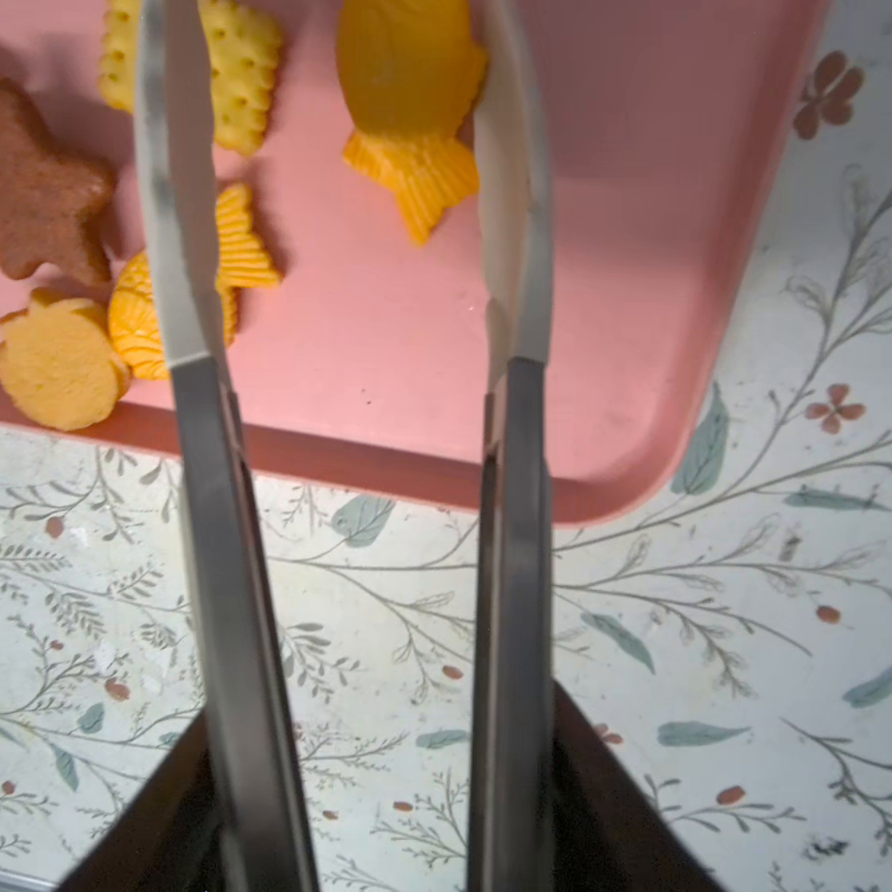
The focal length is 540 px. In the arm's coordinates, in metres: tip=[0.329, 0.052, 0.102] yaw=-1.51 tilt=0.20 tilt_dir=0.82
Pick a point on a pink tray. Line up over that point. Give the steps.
Pink tray: at (673, 24)
Going straight down, the gripper lands at: (436, 495)
Error right in the image ≈ 0.052 m
Error up in the image ≈ 0.119 m
Image right, in the arm's axes = (cos(yaw), sin(yaw)) = (cos(-1.51), sin(-1.51)) = (0.061, -0.998)
Image up, in the arm's axes = (-sin(yaw), cos(yaw)) = (0.998, 0.061)
Move = error right * image right + error up * image up = 0.052 * (0.061, -0.998) + 0.119 * (0.998, 0.061) = (0.122, -0.045) m
New position = tip + move = (0.329, 0.052) + (0.122, -0.045) = (0.451, 0.007) m
Distance to move = sqrt(0.122^2 + (-0.045)^2) = 0.130 m
Lined up to begin with (within 0.02 m)? 0.130 >= 0.02, so no
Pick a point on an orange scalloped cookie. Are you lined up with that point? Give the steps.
Orange scalloped cookie: at (65, 377)
Going straight down, the gripper lands at: (436, 495)
Error right in the image ≈ -0.118 m
Error up in the image ≈ 0.031 m
Image right, in the arm's axes = (cos(yaw), sin(yaw)) = (cos(-1.51), sin(-1.51)) = (0.061, -0.998)
Image up, in the arm's axes = (-sin(yaw), cos(yaw)) = (0.998, 0.061)
Move = error right * image right + error up * image up = -0.118 * (0.061, -0.998) + 0.031 * (0.998, 0.061) = (0.024, 0.120) m
New position = tip + move = (0.329, 0.052) + (0.024, 0.120) = (0.353, 0.172) m
Distance to move = sqrt(0.024^2 + 0.120^2) = 0.122 m
Lined up (within 0.02 m)? 0.122 >= 0.02, so no
